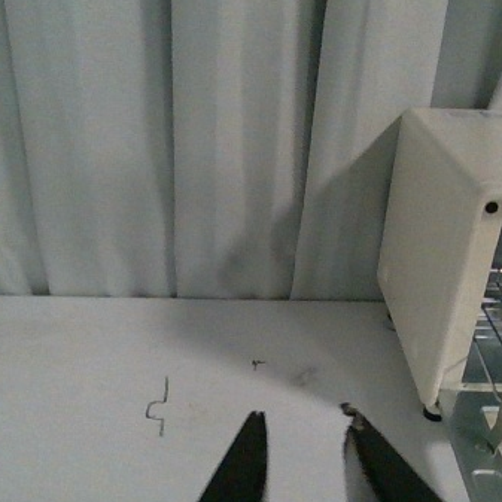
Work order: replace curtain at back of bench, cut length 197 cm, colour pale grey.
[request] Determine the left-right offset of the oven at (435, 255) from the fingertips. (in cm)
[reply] right: 12.8
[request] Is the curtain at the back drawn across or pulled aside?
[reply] drawn across
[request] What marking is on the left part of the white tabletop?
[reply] a thin, dark, crooked line
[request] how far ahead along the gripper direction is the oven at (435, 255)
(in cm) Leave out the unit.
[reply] 29.6
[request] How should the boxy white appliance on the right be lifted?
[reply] by its main body, kept level
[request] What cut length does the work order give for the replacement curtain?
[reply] 197 cm
